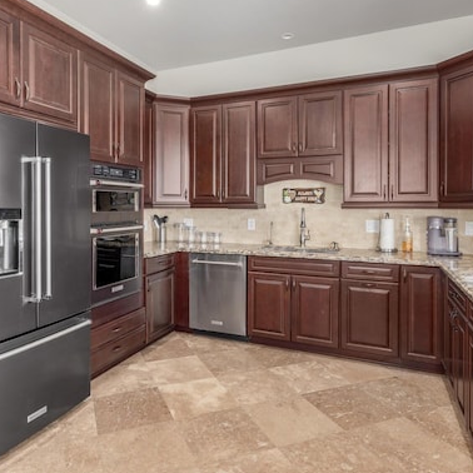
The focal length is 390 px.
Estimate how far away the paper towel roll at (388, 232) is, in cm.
357.4
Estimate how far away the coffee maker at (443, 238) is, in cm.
333.4
